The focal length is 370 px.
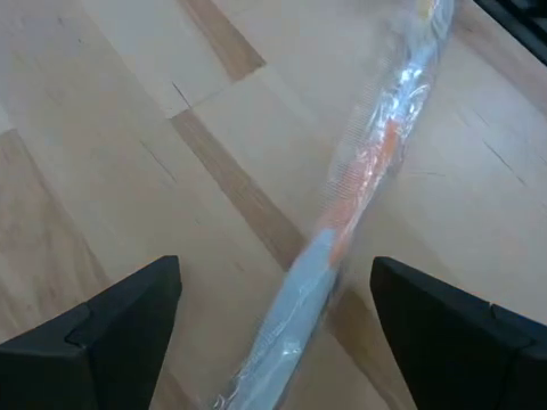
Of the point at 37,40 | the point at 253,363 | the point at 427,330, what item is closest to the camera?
the point at 427,330

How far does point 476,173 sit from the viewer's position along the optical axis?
0.137 meters

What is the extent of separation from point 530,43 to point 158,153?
0.159 m

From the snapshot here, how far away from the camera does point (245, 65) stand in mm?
135

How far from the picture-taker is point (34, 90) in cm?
11.8

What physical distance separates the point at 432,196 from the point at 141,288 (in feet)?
0.330

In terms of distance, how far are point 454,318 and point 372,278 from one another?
3.6 cm

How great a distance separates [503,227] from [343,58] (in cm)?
8.3

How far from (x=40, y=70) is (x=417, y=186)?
136 millimetres

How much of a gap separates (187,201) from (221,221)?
13 millimetres

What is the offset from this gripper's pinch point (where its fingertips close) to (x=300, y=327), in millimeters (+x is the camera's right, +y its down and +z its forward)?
(5, 15, -3)

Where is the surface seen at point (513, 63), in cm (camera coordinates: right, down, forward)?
(9.7, -5.8, 15.7)

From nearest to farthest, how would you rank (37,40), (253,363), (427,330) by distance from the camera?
(427,330) < (253,363) < (37,40)

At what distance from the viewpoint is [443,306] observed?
0.077 m

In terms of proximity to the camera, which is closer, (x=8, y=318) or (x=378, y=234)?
(x=8, y=318)

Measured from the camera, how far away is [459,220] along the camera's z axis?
0.130m

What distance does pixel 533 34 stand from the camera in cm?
16.4

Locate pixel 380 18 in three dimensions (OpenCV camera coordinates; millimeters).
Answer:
(43, -75, 152)

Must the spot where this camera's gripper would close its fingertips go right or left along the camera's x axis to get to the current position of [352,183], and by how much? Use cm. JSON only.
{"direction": "right", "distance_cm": 2.4}

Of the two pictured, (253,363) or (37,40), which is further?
(37,40)

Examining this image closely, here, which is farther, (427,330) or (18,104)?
(18,104)

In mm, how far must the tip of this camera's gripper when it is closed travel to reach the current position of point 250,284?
10

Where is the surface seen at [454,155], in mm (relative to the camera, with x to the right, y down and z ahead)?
(65, -18, 138)

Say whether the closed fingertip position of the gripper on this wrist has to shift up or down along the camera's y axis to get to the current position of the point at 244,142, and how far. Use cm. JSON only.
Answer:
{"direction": "up", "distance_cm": 4.1}

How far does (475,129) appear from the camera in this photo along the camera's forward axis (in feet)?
0.469

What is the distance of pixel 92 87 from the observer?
0.401 ft

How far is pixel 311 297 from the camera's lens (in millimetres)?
111
